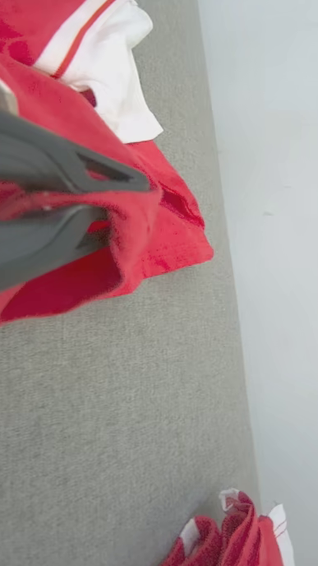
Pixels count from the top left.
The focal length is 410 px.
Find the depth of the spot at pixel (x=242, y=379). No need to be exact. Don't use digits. Seventeen inches
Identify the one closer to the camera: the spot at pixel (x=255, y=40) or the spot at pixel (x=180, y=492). The spot at pixel (x=180, y=492)
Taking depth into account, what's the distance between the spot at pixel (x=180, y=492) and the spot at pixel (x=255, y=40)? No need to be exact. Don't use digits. Twenty-five inches
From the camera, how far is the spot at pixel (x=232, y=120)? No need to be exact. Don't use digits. Twenty-four inches
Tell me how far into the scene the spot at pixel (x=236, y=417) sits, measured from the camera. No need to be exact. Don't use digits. Sixteen inches
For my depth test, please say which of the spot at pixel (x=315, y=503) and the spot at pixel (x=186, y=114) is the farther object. The spot at pixel (x=315, y=503)
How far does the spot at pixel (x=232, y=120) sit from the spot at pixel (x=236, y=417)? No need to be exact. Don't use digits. Seventeen inches
